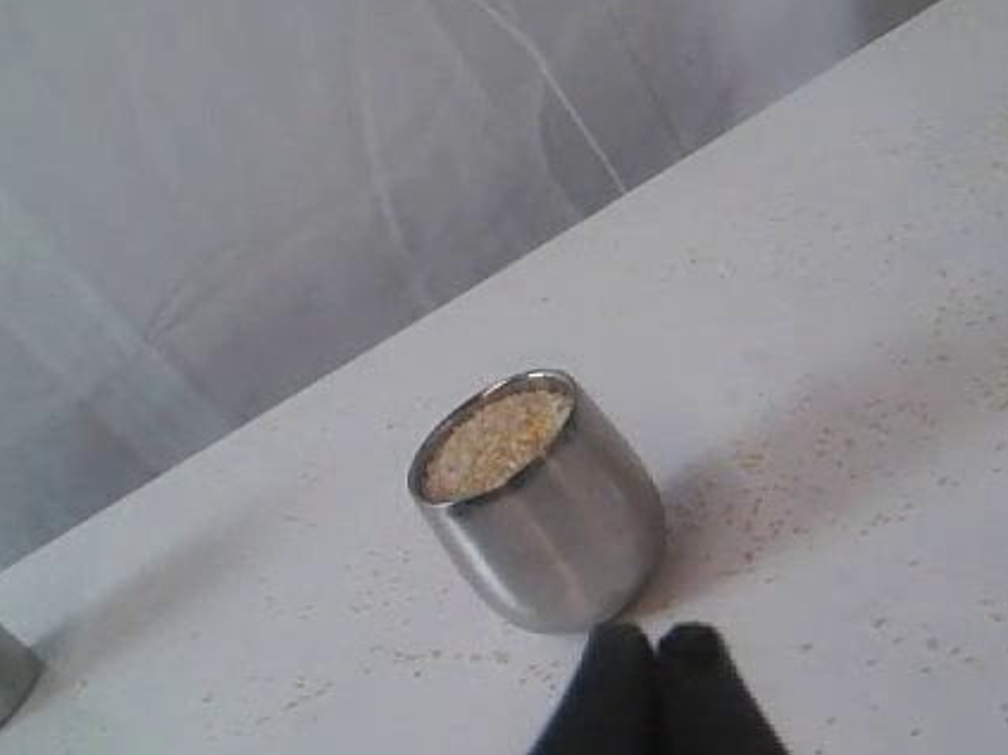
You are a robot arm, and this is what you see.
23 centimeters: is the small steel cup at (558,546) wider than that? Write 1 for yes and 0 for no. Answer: 0
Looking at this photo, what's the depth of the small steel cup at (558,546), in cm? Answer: 37.6 centimeters from the camera.
